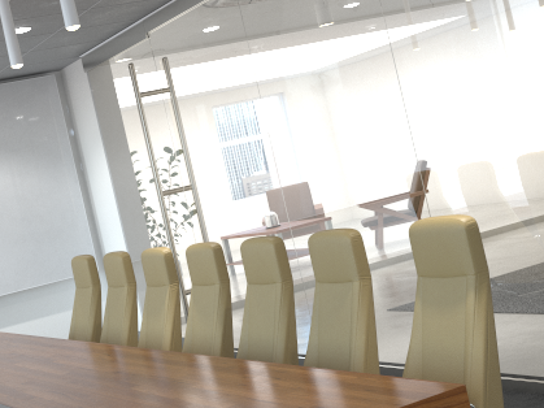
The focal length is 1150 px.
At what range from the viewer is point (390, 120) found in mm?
8218

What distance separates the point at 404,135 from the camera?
811 cm

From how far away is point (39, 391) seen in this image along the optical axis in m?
6.04

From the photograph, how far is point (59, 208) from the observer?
45.4ft

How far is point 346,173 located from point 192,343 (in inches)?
86.3

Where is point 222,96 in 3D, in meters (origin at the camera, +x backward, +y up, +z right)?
(-10.39, 0.97, -0.45)

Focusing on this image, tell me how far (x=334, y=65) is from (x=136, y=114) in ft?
13.2

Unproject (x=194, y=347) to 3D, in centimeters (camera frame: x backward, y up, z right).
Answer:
(-729, -90, -49)

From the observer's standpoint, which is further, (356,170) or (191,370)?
(356,170)

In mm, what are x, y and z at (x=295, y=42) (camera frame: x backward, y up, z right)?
(-9097, 1279, 183)

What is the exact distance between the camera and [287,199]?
9.76m

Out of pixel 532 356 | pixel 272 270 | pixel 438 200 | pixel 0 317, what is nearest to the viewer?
pixel 272 270

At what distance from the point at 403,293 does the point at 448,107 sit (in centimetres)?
160

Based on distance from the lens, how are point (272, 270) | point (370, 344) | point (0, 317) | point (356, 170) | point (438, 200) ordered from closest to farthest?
1. point (370, 344)
2. point (272, 270)
3. point (438, 200)
4. point (356, 170)
5. point (0, 317)

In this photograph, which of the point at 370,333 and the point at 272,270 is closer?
the point at 370,333

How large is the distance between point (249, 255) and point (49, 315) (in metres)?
7.84

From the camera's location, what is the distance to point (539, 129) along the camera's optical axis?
6926 millimetres

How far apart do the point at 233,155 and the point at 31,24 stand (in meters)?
2.18

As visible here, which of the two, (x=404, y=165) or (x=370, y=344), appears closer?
(x=370, y=344)

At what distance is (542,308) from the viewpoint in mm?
7271

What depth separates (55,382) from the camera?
6.25m

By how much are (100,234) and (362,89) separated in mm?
6441

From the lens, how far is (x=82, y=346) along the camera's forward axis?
758cm
